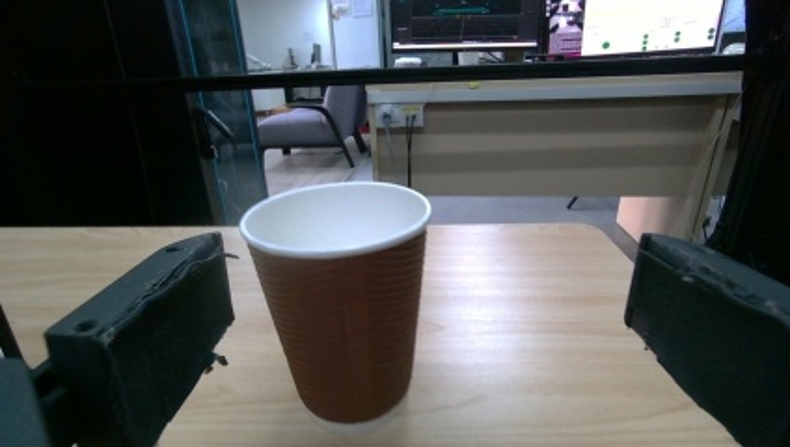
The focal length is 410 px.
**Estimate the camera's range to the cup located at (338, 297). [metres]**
0.161 metres

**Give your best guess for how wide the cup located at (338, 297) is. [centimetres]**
7.2 centimetres

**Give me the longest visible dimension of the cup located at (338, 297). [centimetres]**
12.1 centimetres

